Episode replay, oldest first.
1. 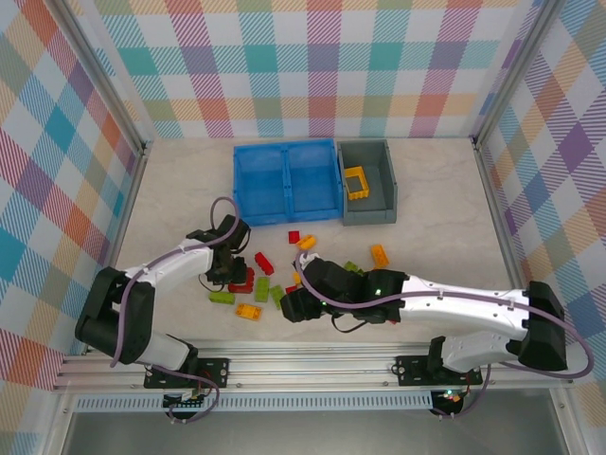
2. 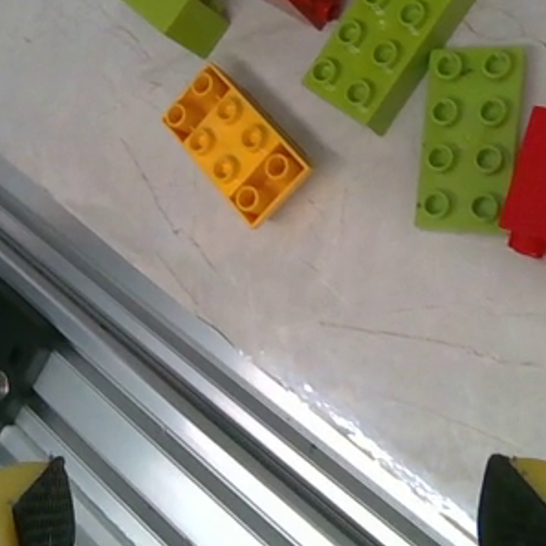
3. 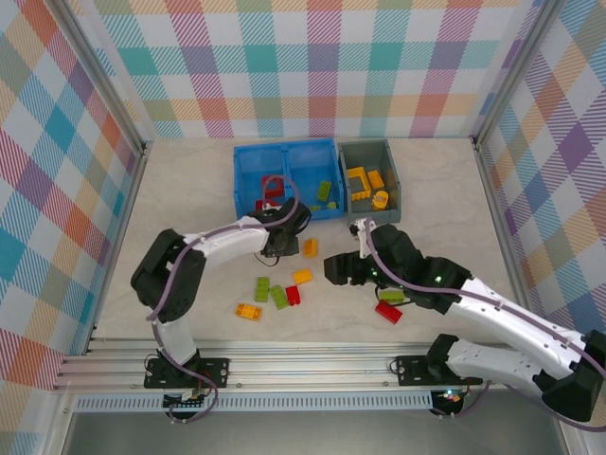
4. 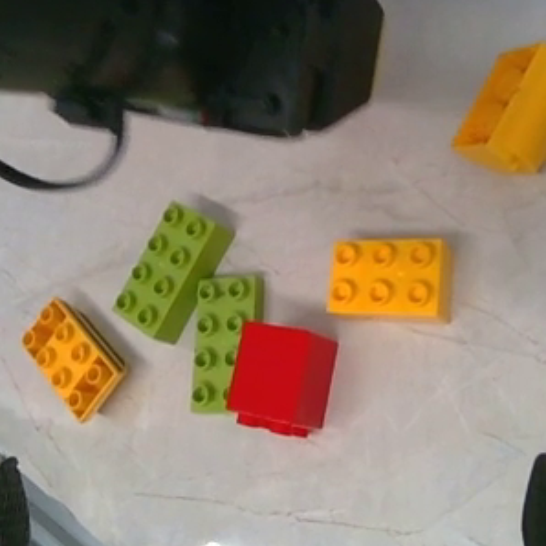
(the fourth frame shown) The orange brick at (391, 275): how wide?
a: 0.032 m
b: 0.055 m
a
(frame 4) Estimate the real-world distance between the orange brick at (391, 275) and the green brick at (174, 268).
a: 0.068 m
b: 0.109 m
b
